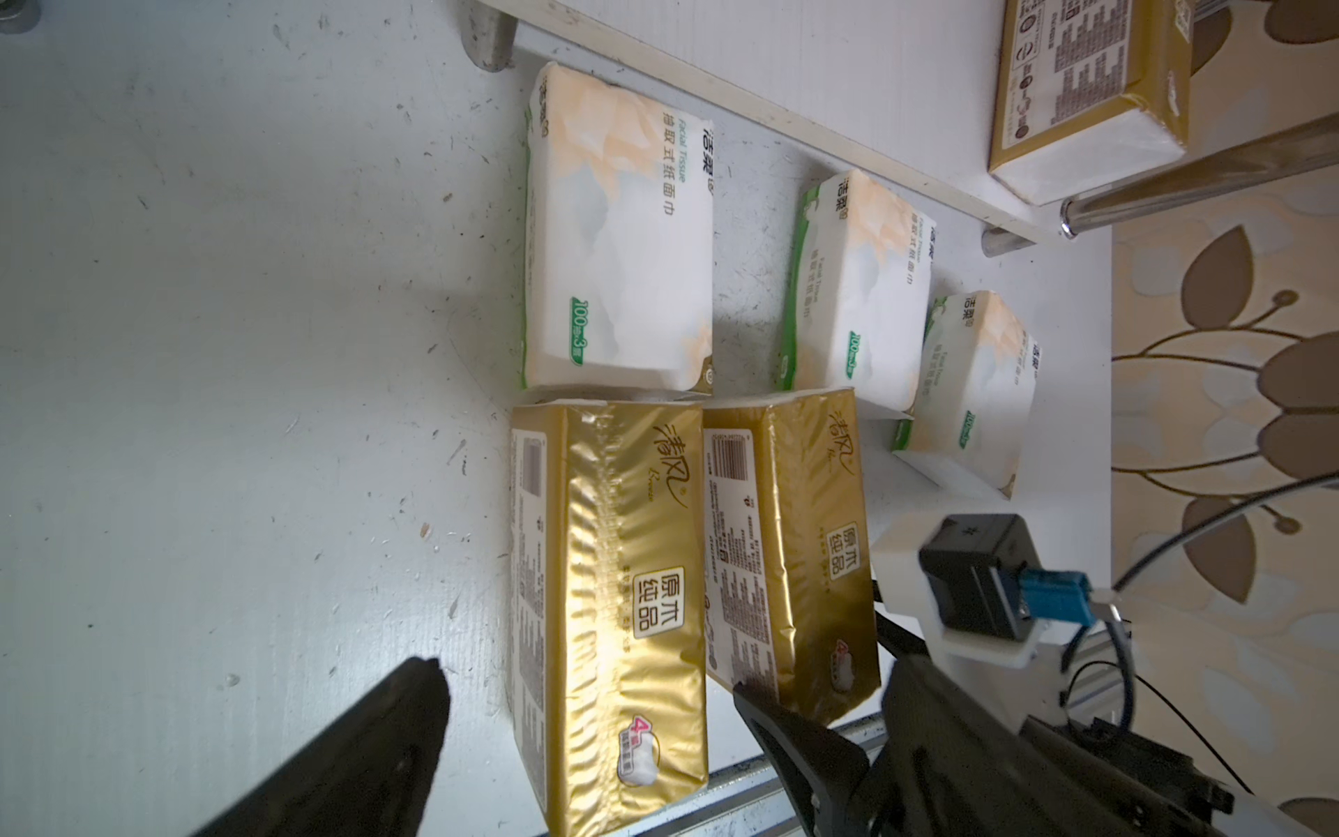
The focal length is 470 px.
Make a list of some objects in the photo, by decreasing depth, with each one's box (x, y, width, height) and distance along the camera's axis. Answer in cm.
- white tissue pack: [781, 170, 154, 248]; 28.6 cm
- white tissue pack: [524, 63, 190, 331]; 21.0 cm
- gold tissue pack: [703, 389, 177, 335]; 19.8 cm
- gold tissue pack: [510, 401, 198, 436]; 18.0 cm

